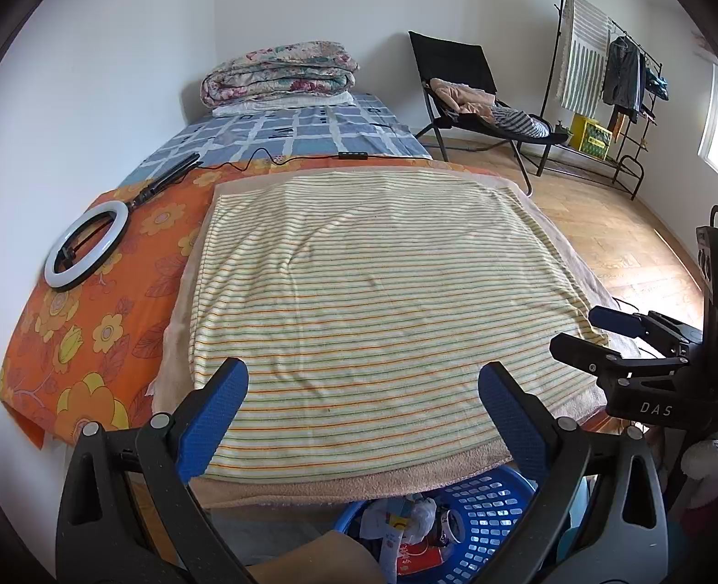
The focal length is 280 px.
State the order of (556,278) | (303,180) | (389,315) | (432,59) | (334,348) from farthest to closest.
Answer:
(432,59) > (303,180) > (556,278) > (389,315) > (334,348)

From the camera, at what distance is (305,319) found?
0.293 metres

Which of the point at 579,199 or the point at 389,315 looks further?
the point at 579,199

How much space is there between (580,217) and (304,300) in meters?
1.605

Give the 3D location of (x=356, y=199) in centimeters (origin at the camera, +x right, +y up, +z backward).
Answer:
(-0.3, 15.1, -44.5)

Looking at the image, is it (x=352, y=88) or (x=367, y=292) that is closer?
(x=367, y=292)

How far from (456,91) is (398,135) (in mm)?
669

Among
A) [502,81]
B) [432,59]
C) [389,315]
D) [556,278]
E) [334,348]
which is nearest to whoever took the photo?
[334,348]

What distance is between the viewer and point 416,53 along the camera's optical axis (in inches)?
45.52

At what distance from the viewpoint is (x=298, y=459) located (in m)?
0.199

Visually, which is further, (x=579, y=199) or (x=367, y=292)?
(x=579, y=199)

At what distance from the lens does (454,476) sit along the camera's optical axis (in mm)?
201

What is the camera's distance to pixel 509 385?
0.289 feet

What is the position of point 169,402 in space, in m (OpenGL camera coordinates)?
(-0.184, -0.109, -0.215)

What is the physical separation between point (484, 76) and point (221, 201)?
1.711 meters

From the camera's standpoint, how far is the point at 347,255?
1.174 feet

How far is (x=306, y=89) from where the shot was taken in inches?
40.62

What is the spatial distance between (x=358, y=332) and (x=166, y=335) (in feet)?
0.704

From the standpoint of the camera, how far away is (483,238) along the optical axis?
40.3 cm

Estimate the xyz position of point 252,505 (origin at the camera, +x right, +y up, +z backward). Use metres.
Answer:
(-0.092, -0.186, -0.180)

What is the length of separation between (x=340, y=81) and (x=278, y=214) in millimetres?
1052

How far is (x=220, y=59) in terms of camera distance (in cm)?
113.7

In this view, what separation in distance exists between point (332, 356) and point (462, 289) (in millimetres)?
180
